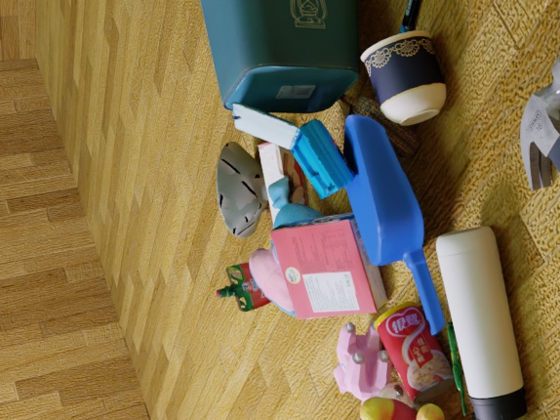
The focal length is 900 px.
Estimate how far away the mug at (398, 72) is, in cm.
105.8
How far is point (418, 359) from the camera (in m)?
1.147
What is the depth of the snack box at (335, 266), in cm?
129.7
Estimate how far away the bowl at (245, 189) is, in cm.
157.9
